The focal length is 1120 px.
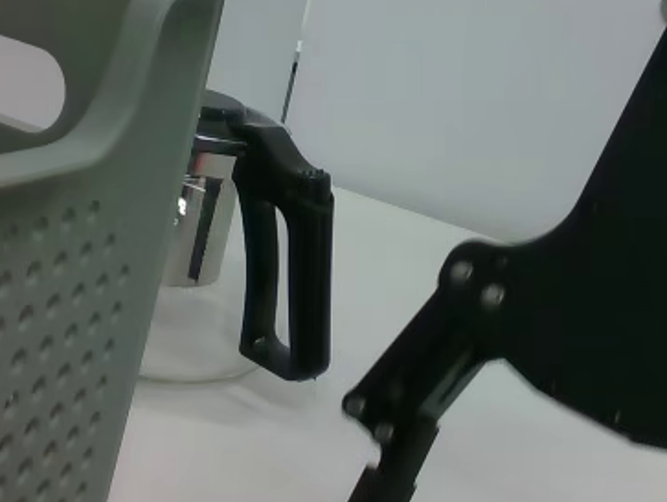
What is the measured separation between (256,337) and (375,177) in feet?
1.372

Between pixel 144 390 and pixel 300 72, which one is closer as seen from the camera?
pixel 144 390

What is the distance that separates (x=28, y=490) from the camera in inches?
10.61

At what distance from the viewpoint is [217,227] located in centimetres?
51.3

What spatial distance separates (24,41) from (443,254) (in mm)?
487

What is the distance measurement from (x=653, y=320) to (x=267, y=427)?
25.2 cm

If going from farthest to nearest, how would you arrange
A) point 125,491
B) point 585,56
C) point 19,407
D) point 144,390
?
point 585,56, point 144,390, point 125,491, point 19,407

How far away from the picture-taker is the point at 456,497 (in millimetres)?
466

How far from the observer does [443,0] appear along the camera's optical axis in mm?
847

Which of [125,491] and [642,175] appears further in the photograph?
[125,491]

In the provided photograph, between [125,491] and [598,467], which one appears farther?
[598,467]

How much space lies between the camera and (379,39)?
87.1 centimetres

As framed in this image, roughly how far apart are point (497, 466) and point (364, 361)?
4.07 inches

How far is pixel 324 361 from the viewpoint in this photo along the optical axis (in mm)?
490

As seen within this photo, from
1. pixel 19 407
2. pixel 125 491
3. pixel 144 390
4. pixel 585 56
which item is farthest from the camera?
pixel 585 56

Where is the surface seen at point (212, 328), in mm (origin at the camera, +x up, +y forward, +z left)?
(-37, 541, 58)

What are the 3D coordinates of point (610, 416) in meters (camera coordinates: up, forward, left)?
(-0.040, 0.270, -0.067)

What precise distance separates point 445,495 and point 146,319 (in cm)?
20.6

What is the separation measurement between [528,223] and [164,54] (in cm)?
64.5

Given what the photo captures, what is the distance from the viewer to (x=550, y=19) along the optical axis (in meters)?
0.825

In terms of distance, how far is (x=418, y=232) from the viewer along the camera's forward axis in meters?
0.835

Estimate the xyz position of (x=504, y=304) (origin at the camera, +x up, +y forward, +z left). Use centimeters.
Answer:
(-1.3, 28.0, -4.3)

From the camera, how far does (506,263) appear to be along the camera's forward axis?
28.0cm
